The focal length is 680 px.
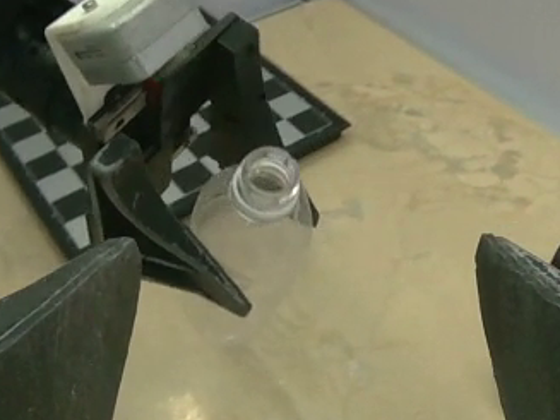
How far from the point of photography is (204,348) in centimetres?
55.1

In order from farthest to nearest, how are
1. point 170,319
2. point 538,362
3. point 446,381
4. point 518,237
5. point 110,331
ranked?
point 518,237
point 170,319
point 446,381
point 110,331
point 538,362

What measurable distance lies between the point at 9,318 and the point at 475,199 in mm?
605

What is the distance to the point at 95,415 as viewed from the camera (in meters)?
0.121

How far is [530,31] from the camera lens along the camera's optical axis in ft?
2.389

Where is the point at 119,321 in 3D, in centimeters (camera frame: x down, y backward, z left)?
(2.2, -13.6, 3.2)

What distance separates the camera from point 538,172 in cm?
68.0

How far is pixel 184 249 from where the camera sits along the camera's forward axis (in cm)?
33.1

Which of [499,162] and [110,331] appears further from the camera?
[499,162]

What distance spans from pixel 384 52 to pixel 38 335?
2.604 ft

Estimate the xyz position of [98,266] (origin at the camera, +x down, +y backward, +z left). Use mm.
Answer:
(10, -123, 32)

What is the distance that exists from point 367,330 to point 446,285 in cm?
8.5

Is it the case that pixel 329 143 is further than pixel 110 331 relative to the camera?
Yes

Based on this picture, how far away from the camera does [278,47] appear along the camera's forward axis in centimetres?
85.7

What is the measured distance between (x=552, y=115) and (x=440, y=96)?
4.97 inches

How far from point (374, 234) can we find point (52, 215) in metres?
0.299

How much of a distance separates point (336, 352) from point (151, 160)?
27.4 cm

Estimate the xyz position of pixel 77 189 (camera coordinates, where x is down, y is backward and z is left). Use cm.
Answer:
(-2.0, -65.8, 19.4)

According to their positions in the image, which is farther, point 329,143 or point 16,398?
point 329,143

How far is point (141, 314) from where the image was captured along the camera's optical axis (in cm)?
57.7

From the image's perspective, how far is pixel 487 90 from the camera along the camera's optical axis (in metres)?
0.782

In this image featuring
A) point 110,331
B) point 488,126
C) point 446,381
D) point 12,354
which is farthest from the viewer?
point 488,126

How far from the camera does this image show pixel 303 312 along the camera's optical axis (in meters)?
0.572
